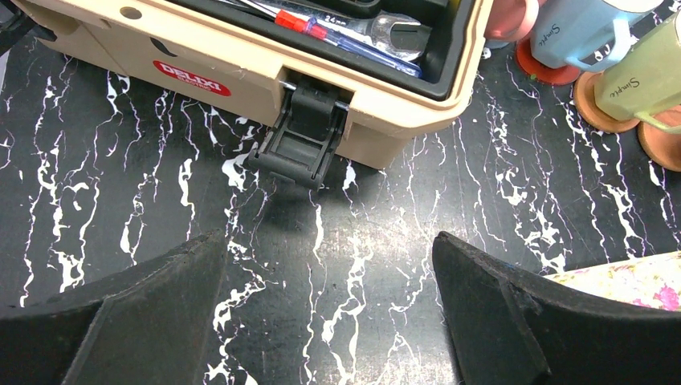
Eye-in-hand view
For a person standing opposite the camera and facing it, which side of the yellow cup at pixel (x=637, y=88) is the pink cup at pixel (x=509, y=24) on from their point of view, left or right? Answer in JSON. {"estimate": "right"}
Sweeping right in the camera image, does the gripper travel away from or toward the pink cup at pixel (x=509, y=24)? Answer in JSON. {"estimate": "toward"}
